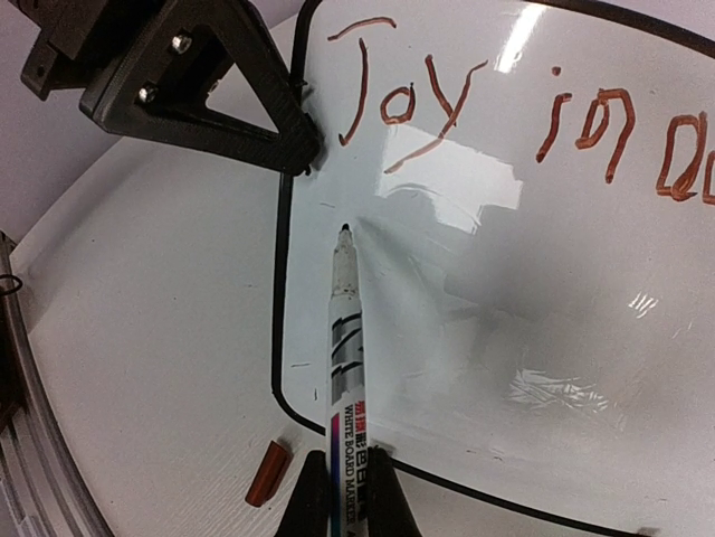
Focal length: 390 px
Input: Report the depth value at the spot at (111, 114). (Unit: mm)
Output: That's 109mm.
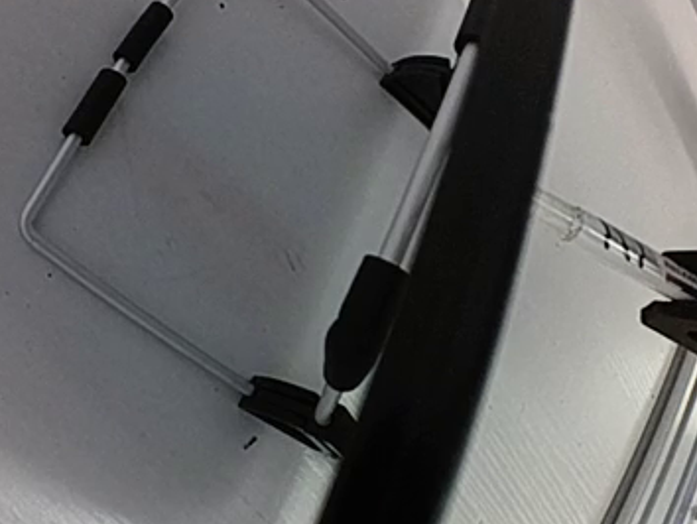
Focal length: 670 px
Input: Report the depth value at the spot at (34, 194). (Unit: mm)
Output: That's 195mm.
